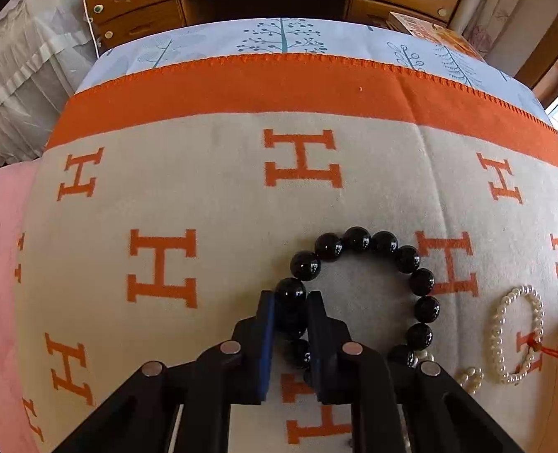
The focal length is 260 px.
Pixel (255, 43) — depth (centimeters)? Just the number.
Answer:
19.5
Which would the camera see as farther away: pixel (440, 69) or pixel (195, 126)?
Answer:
pixel (440, 69)
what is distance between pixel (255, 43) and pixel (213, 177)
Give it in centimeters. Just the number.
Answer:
15.2
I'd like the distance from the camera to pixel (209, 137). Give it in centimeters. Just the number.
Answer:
15.7
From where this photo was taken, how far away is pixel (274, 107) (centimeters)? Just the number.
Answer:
16.4
